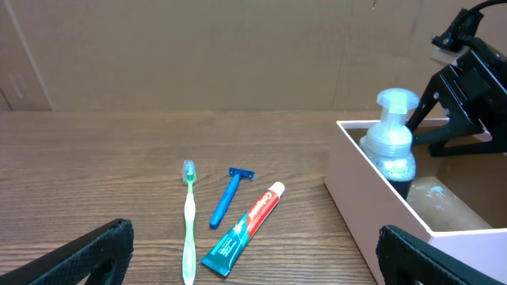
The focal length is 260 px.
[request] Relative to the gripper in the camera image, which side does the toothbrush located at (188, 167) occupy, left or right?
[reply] left
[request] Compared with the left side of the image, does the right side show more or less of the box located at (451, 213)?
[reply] more
